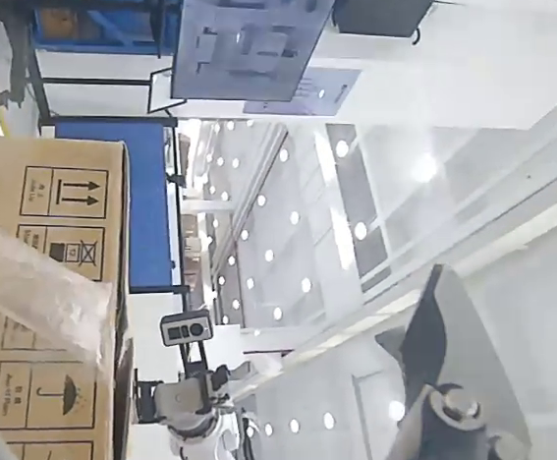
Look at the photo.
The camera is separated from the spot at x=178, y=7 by 237.7 cm.
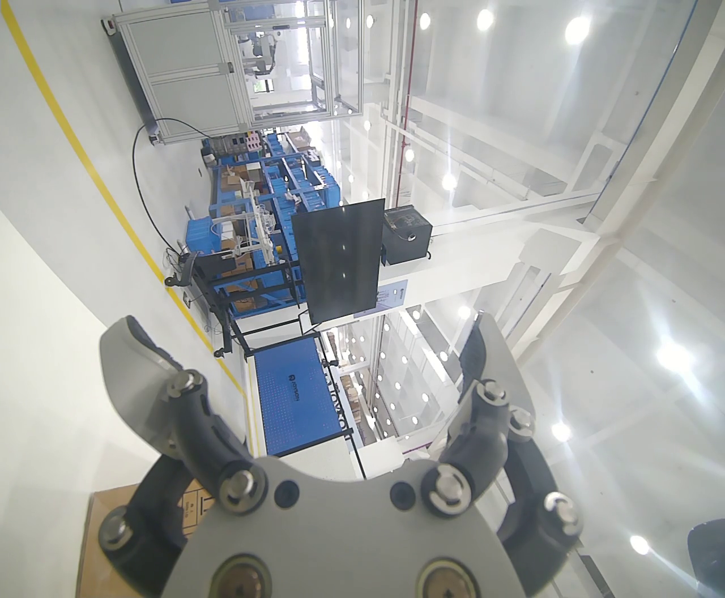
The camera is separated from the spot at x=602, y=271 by 431.9 cm.
